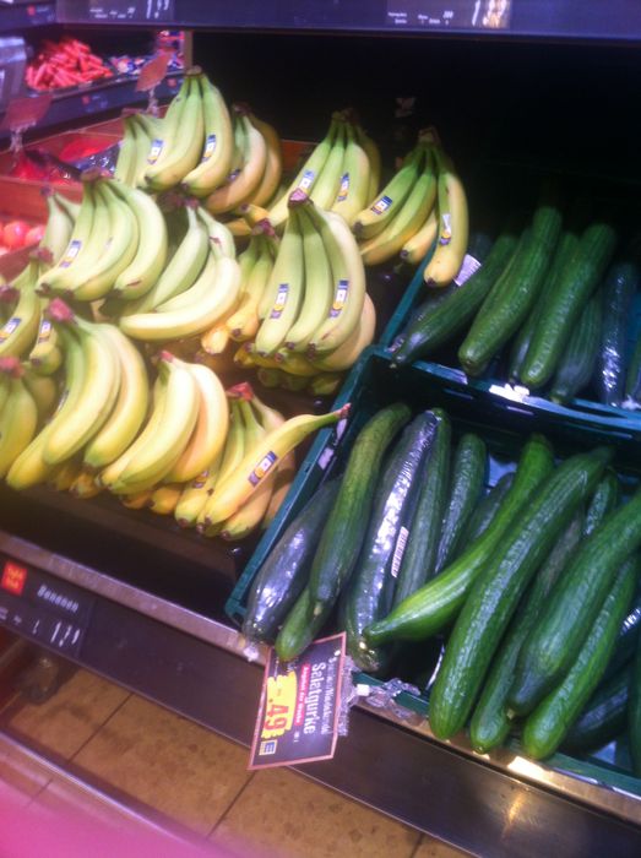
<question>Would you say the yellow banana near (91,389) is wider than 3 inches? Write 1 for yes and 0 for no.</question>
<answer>0</answer>
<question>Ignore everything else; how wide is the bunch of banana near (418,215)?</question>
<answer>About 5.7 inches</answer>
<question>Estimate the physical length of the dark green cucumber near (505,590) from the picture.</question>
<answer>About 12.6 inches</answer>
